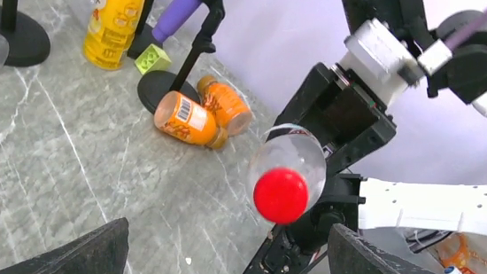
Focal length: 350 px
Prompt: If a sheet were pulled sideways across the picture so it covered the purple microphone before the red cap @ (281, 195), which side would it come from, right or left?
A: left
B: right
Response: A

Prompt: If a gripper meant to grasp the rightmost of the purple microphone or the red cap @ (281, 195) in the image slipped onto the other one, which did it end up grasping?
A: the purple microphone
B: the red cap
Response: A

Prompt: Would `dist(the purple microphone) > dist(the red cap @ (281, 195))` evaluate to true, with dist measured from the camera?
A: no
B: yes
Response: B

